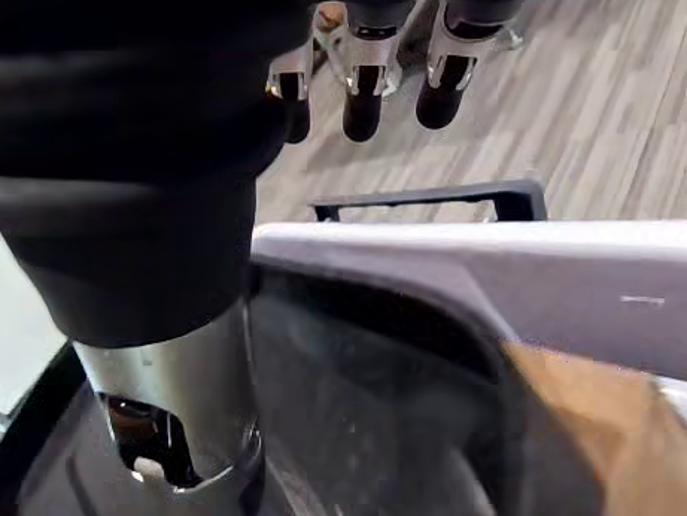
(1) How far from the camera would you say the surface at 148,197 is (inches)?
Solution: 2.2 in
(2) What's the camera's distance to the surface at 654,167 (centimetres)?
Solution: 79.4 cm
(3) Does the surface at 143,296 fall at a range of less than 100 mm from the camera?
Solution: yes
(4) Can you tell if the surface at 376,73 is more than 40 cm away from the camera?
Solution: no
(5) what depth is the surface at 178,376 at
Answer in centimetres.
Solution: 8.1 cm
